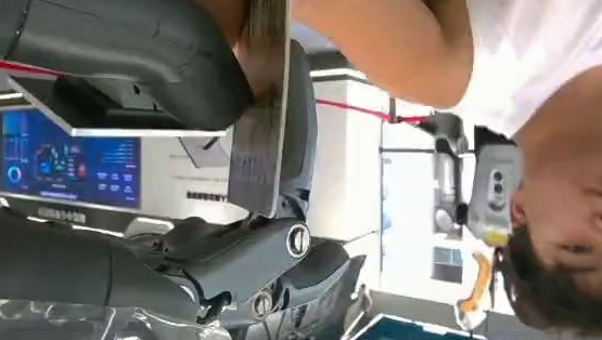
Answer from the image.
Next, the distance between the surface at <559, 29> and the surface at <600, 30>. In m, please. 0.045 meters
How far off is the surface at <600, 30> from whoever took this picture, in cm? 59.8 centimeters
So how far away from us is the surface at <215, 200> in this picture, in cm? 575.9 centimeters
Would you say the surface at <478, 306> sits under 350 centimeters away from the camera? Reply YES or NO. YES
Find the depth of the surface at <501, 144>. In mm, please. 1696 millimeters
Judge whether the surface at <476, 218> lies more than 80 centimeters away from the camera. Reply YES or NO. YES
